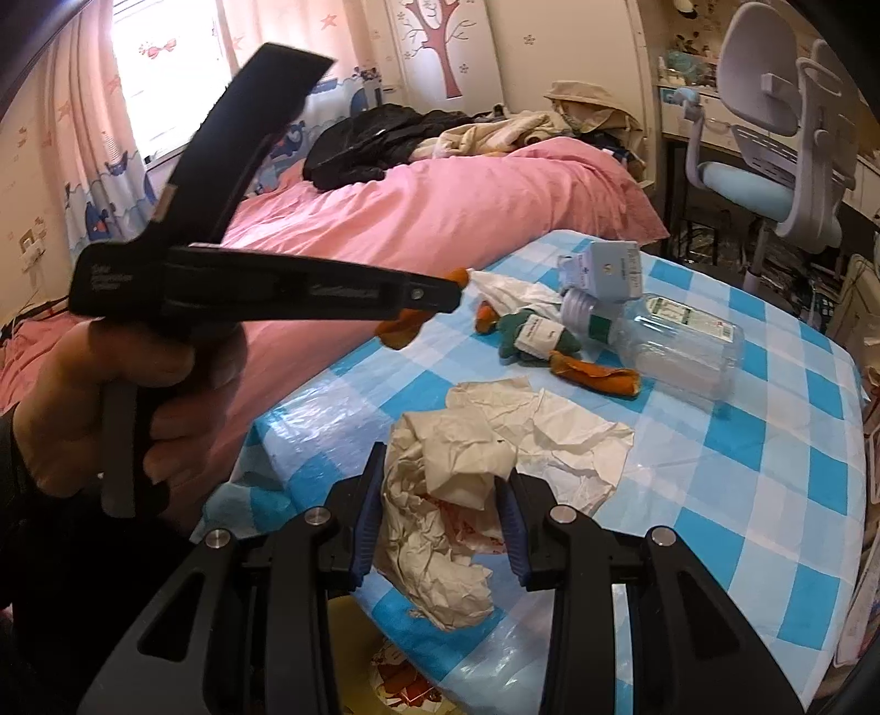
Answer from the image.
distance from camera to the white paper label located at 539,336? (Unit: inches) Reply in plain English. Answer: The camera is separated from the white paper label located at 539,336 by 10.4 inches.
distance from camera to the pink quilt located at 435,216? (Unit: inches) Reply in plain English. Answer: The camera is separated from the pink quilt located at 435,216 by 17.4 inches.
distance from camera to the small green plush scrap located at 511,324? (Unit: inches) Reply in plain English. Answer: The camera is separated from the small green plush scrap located at 511,324 by 11.1 inches.
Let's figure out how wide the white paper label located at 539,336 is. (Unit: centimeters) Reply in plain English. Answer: The span of the white paper label located at 539,336 from edge to edge is 3.1 centimeters.
